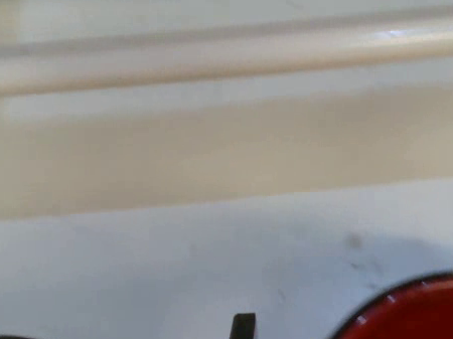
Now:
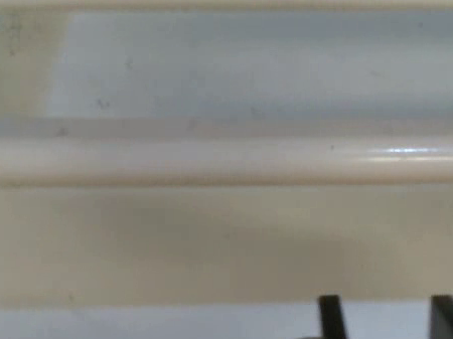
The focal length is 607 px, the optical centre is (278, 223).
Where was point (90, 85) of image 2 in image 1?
[53, 34]
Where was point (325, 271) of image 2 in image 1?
[262, 171]
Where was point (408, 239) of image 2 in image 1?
[328, 140]
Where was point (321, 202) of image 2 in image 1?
[256, 116]
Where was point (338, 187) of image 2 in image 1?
[270, 103]
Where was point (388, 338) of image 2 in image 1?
[314, 219]
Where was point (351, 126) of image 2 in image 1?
[241, 29]
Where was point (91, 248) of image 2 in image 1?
[67, 168]
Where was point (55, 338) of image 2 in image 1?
[45, 240]
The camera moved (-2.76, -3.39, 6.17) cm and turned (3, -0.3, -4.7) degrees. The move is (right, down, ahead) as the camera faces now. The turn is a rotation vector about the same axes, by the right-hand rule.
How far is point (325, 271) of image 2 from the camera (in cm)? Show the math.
Match in image 1: (262, 171)
Lens distortion: small
Without the rotation = (262, 171) rotated by (-3, 0.3, 4.7) degrees = (268, 202)
Parallax in y = 202 - 271 = -69 px
Pixels from centre = 202 - 223 = -21 px
Depth = (focal length * move down - pixels from centre * move ahead) / parallax = (607 * (-3.39) - (-21) * 6.17) / (-69) = (-2057.73 - (-129.57)) / (-69) = -1928.16 / (-69) = 27.9 cm
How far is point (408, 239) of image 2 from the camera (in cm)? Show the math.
Match in image 1: (328, 140)
Lens distortion: small
Without the rotation = (328, 140) rotated by (-3, 0.3, 4.7) degrees = (336, 177)
Parallax in x = 336 - 408 = -72 px
Pixels from centre = 336 - 278 = 58 px
Depth = (focal length * move right - pixels from centre * move ahead) / parallax = (607 * (-2.76) - 58 * 6.17) / (-72) = (-1675.32 - 357.86) / (-72) = -2033.18 / (-72) = 28.2 cm
